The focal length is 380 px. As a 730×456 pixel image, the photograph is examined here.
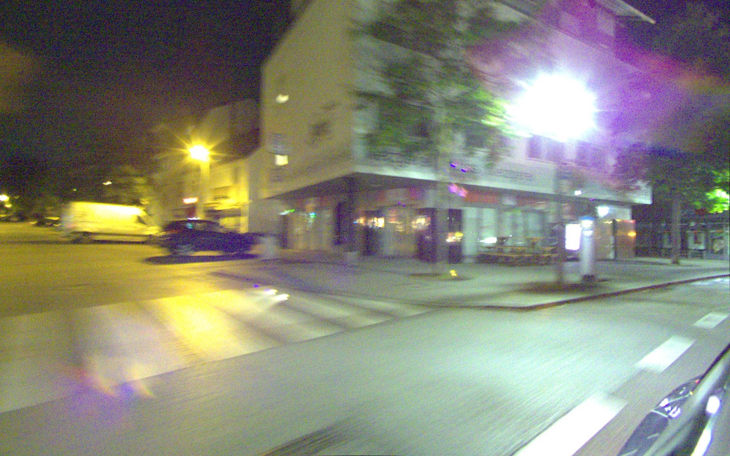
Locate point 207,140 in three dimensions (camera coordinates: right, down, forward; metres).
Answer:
(-14.77, -7.77, 36.42)

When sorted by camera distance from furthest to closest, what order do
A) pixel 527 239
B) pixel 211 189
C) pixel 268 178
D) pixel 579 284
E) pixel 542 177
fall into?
pixel 211 189 > pixel 268 178 > pixel 527 239 > pixel 542 177 > pixel 579 284

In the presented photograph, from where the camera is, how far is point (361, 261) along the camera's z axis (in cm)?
1463

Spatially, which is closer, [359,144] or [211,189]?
[359,144]

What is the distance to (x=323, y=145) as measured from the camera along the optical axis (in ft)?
48.6

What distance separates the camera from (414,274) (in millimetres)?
10782

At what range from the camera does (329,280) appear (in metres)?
9.43

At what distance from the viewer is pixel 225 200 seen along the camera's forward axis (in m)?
28.4

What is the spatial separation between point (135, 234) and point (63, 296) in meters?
21.2

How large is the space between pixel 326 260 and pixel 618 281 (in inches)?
374

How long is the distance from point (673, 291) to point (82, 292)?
541 inches

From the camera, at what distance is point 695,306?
24.2ft

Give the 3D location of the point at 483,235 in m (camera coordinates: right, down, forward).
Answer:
(5.55, 0.52, 16.97)

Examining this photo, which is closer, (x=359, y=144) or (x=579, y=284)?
(x=579, y=284)

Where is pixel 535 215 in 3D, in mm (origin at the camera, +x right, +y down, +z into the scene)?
(8951, -419, 19280)

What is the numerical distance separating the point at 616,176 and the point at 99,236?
103 feet

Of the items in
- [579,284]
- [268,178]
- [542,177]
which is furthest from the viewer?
[268,178]

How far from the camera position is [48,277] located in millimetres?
9729

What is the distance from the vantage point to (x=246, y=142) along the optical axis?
2978cm

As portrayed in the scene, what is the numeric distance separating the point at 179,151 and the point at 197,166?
7.00 meters

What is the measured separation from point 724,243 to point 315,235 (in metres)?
29.5

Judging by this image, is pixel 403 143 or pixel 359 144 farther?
pixel 359 144

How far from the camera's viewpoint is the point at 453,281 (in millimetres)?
9580
